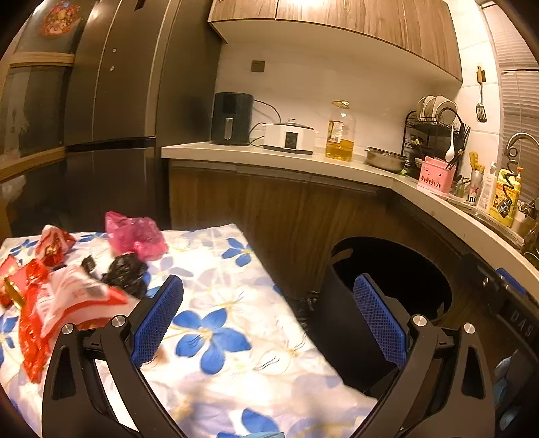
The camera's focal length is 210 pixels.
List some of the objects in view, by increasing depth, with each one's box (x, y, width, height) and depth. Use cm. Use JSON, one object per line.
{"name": "black plastic bag", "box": [102, 253, 45, 46], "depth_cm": 19.6}
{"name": "black trash bin", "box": [309, 237, 143, 157], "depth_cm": 24.5}
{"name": "pink plastic bag", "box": [105, 211, 63, 50], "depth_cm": 32.0}
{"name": "pink utensil holder", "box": [418, 157, 38, 38], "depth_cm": 63.6}
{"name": "metal pan", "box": [365, 148, 41, 25], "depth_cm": 99.8}
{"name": "black air fryer", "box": [211, 92, 42, 53], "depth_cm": 101.1}
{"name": "cooking oil bottle", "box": [326, 100, 30, 61], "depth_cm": 102.0}
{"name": "black dish rack", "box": [401, 108, 64, 71], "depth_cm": 108.5}

